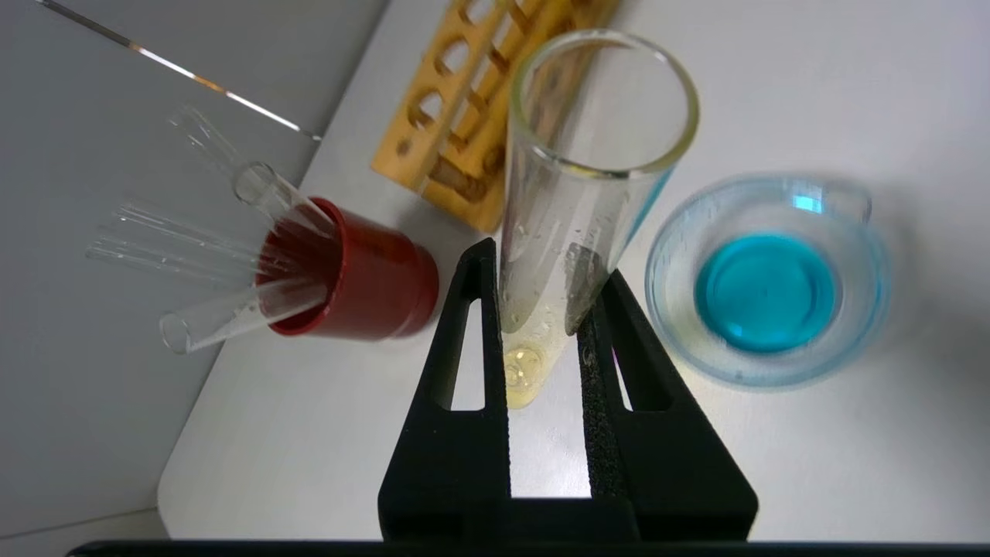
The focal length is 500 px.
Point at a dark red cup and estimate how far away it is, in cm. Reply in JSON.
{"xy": [376, 269], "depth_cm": 28.8}
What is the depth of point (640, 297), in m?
0.269
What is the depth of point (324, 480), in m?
0.371
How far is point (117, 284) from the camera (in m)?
0.388
